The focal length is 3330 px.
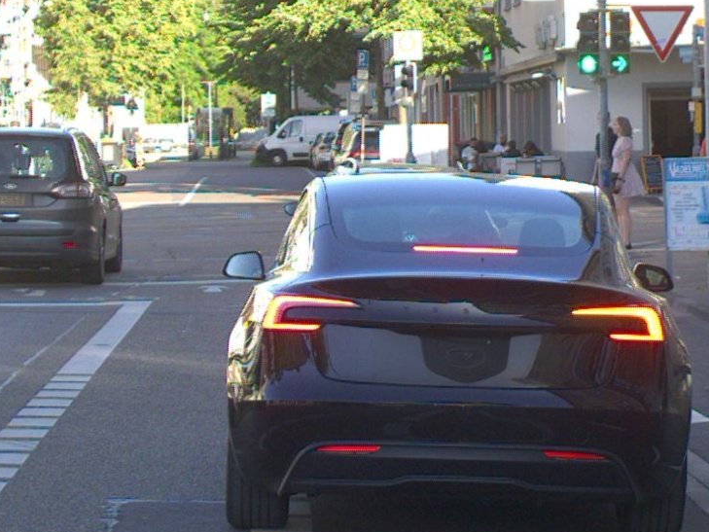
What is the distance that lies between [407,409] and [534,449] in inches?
19.4

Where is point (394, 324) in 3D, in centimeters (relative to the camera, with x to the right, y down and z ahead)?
(15, 22, 1240)

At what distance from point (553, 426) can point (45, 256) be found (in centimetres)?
2342

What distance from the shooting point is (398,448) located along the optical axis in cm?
1226

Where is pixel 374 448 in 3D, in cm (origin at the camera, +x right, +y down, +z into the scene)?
(8, 67, 1227)

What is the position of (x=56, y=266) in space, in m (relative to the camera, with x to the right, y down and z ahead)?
(-3.15, 0.01, 35.44)

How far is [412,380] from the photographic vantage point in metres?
11.9

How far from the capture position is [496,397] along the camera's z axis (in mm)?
12219

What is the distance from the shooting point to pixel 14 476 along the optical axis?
52.3ft

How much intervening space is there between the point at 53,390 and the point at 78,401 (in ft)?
3.20

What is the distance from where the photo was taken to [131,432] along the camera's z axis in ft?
61.0

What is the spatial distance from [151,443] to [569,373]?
20.2ft

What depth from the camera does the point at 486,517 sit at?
12365 mm

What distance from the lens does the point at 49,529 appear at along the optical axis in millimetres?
13778

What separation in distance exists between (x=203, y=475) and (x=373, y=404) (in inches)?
159

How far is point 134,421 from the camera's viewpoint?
1925cm

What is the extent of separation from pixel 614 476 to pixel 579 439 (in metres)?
0.19

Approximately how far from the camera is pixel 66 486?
15.5 m
